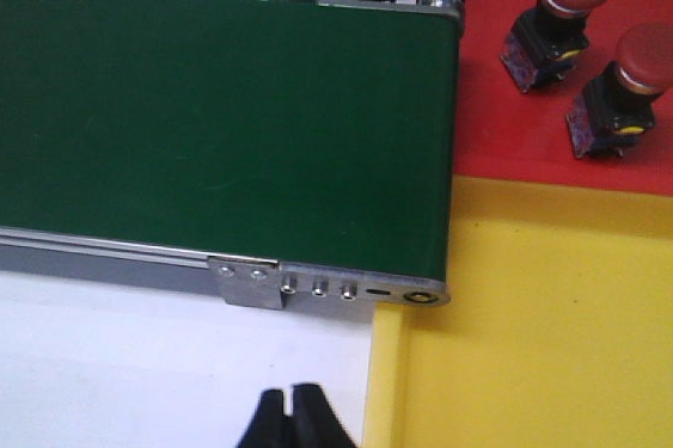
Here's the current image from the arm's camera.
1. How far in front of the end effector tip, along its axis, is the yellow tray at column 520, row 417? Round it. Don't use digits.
Sixteen centimetres.
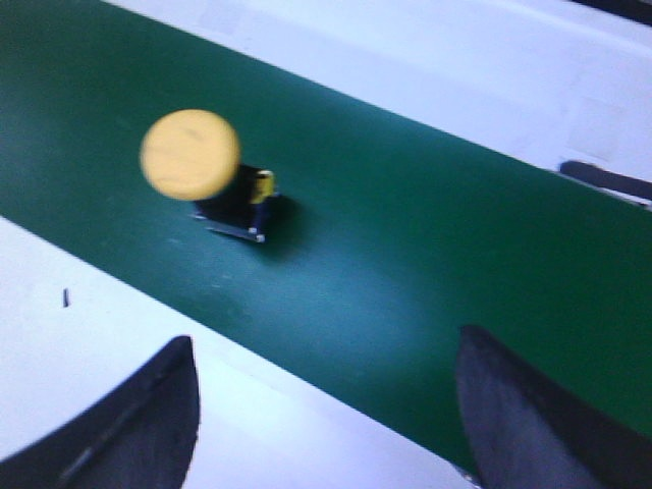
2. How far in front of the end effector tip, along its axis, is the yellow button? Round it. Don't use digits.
Nine centimetres.
